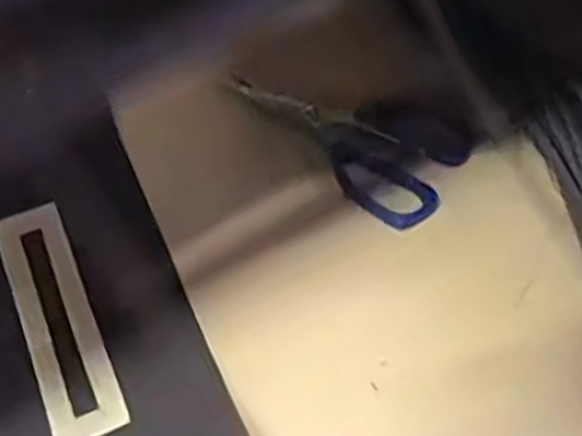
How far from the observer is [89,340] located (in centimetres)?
43.8

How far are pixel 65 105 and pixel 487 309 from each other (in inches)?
12.41

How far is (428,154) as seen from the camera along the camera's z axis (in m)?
0.499

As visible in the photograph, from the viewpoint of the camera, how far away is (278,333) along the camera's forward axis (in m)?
0.442

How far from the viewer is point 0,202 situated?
0.486m

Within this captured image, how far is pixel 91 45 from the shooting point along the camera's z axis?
1.744 ft

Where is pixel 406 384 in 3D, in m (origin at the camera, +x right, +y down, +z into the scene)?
(0.066, 0.095, 0.426)

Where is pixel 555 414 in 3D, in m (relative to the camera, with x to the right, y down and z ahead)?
(0.147, 0.109, 0.418)

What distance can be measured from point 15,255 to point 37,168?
0.207ft

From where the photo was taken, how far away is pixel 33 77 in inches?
20.32

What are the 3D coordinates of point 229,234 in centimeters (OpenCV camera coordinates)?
(-4.0, 1.1, 47.7)

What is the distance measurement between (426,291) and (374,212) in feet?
0.204

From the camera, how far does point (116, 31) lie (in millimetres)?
538

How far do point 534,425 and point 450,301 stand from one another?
83mm

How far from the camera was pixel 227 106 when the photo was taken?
0.526 meters

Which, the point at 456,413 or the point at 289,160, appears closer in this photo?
the point at 456,413

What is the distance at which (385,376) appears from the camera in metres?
0.428

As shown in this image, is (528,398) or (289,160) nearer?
(528,398)

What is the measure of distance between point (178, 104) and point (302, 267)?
0.156m

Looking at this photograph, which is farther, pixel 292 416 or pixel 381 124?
pixel 381 124

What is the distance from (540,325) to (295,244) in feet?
0.505
